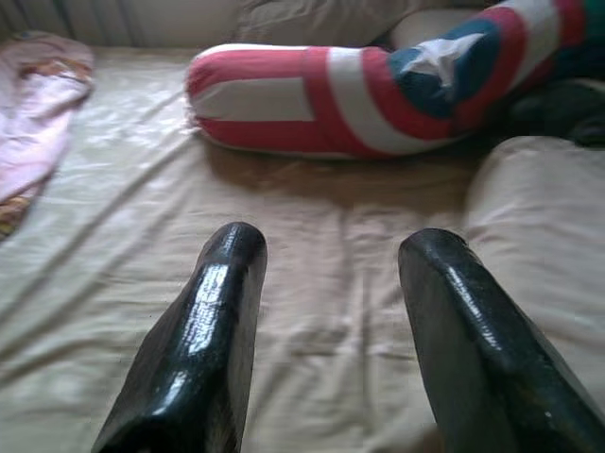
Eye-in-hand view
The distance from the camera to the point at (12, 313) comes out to 19 inches.
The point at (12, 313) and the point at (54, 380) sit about 5 inches from each other.
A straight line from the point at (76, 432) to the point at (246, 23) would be 46 inches long.
